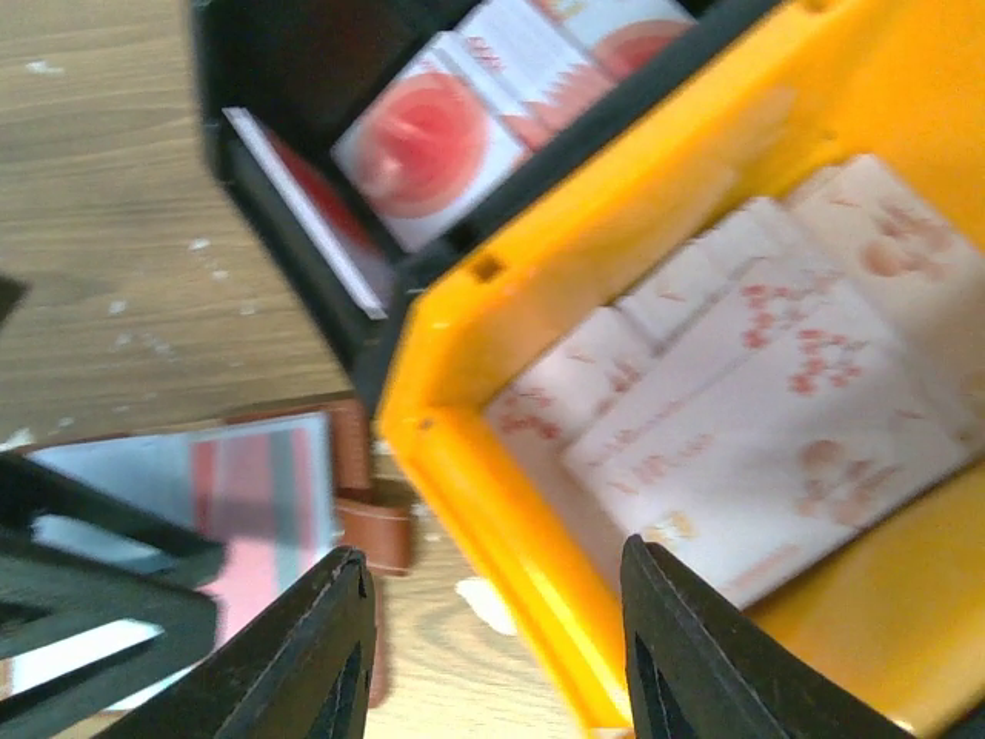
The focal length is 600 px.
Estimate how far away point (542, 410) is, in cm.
18.9
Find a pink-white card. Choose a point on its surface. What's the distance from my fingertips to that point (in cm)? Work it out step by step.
Where the fingertips would meet: at (497, 579), depth ≈ 9.6 cm
Pink-white card: at (811, 439), depth ≈ 16.6 cm
Forward = object depth - fingertip depth = 16.6 - 9.6 = 7.0 cm
Right of the fingertips ≈ 8.7 cm
Down from the fingertips ≈ -1.4 cm
Distance = sqrt(forward^2 + right^2 + down^2) = sqrt(7.0^2 + 8.7^2 + (-1.4)^2) = 11.3 cm
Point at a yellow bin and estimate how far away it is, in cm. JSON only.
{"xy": [833, 80], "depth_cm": 14.9}
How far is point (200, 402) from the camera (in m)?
0.236
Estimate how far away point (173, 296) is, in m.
0.247
